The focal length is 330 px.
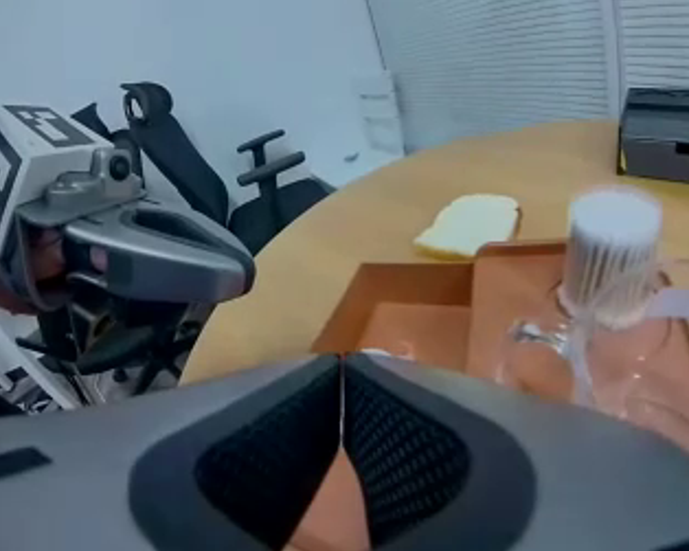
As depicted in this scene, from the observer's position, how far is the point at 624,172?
393 millimetres

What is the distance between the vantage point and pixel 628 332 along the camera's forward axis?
6.74 inches

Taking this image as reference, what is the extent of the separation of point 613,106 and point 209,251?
964 millimetres

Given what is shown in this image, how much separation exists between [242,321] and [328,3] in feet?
5.43

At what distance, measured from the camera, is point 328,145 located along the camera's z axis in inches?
66.84

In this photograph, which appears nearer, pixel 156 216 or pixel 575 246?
pixel 575 246

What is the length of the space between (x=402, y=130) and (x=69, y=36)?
1.70 meters

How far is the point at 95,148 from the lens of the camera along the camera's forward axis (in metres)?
0.18

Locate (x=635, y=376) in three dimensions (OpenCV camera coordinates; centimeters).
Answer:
(16.0, 6.5, 15.3)

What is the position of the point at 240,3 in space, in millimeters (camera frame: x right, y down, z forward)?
(-514, -1257, 1188)

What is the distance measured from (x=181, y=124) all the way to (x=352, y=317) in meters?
1.51

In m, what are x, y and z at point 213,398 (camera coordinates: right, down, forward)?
(-0.034, 0.034, 0.086)

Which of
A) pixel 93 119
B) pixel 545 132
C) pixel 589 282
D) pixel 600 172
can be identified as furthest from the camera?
pixel 93 119

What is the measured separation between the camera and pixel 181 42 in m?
1.20

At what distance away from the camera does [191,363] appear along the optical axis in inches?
14.59

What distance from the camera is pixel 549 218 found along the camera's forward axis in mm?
386

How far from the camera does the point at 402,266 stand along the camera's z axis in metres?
0.32

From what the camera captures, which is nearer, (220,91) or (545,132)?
(545,132)

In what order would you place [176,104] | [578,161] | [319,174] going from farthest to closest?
[319,174] > [176,104] > [578,161]

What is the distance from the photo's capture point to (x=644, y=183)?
0.37 metres

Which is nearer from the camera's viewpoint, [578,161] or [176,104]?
[578,161]

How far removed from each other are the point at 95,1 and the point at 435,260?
181.1 centimetres

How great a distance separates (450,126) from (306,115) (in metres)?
0.77
